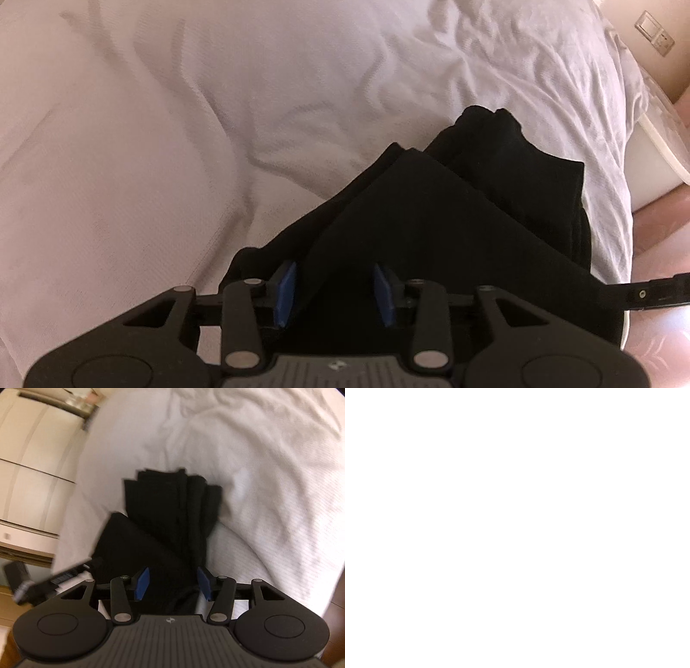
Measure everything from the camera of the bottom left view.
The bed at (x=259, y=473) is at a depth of 16.8 cm.
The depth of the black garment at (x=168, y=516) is 19.9 cm.
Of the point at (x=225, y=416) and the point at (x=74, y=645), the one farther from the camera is the point at (x=225, y=416).
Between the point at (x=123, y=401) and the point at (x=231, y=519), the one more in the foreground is the point at (x=231, y=519).
